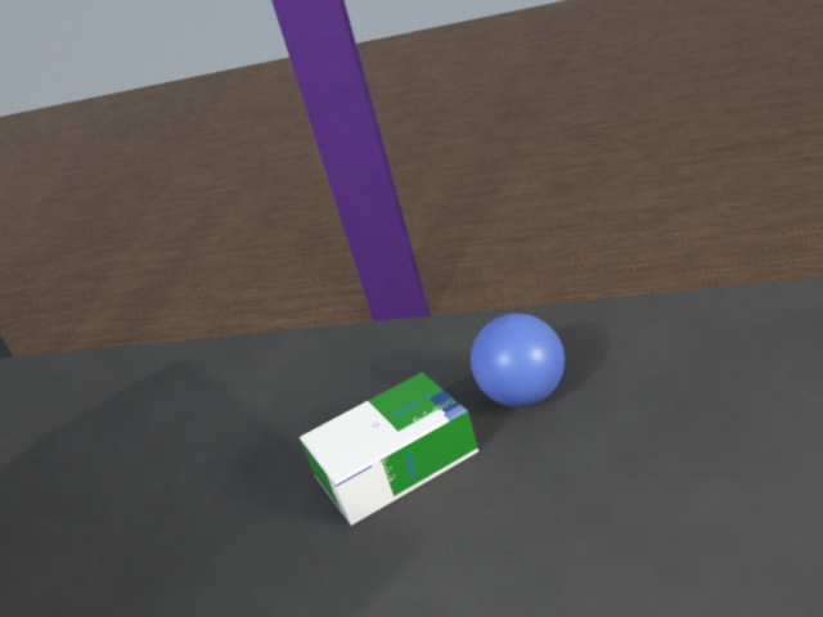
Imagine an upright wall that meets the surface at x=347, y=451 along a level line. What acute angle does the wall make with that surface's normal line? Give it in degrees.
0
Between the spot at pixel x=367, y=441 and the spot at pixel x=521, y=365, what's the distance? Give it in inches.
2.9
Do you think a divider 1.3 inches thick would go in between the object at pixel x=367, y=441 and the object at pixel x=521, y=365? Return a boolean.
false
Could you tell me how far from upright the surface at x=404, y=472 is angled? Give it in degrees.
0
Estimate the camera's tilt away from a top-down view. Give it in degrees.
60
